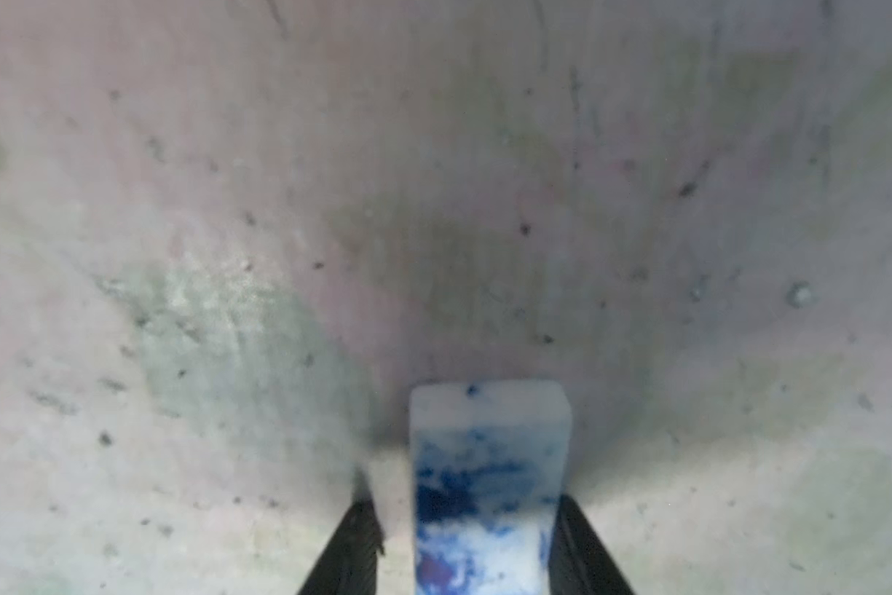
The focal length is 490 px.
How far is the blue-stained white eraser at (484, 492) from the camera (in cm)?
8.0
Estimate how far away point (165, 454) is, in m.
0.083
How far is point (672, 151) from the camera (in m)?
0.066
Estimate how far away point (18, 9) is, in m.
0.053
